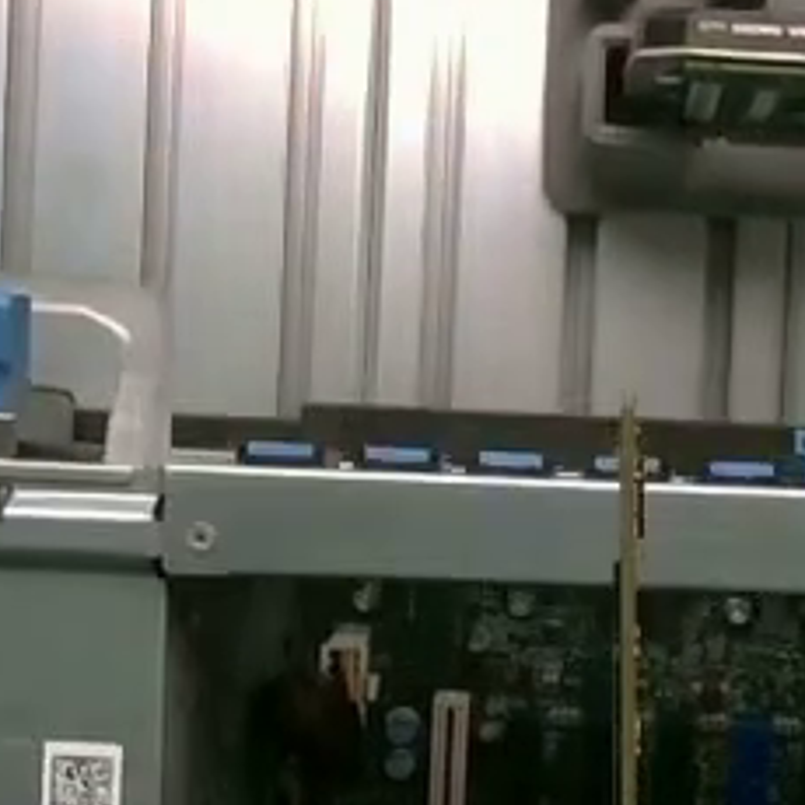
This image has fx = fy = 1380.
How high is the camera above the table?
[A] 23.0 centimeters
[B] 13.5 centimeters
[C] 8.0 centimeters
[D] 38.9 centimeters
[D]
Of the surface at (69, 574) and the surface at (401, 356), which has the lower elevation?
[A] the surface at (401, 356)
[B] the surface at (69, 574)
[A]
